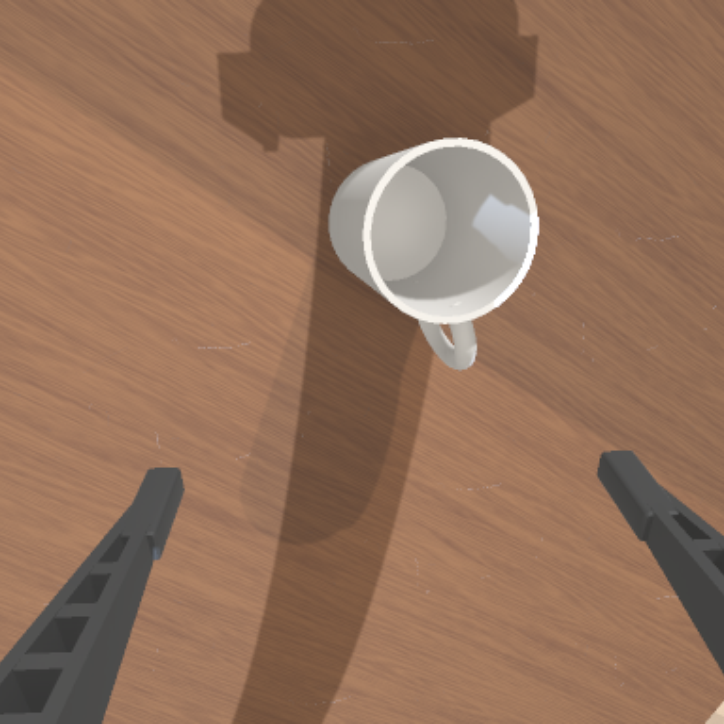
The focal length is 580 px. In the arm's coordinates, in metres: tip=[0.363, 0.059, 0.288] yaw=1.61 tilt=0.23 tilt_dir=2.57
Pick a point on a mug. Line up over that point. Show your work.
Mug: pixel (438, 234)
Where the gripper would land: (307, 301)
Error right in the image ≈ 0.078 m
Error up in the image ≈ 0.035 m
Image right, in the arm's axes = (cos(yaw), sin(yaw)) = (cos(1.61), sin(1.61)) = (-0.039, 0.999)
Image up, in the arm's axes = (-sin(yaw), cos(yaw)) = (-0.999, -0.039)
Move = error right · image right + error up · image up = 0.078 · (-0.039, 0.999) + 0.035 · (-0.999, -0.039) = (-0.038, 0.077) m
New position = tip + move = (0.363, 0.059) + (-0.038, 0.077) = (0.325, 0.136) m
Distance to move = √((-0.038)² + 0.077²) = 0.086 m
Lined up already (within 0.02 m)? 0.086 ≥ 0.02, so no
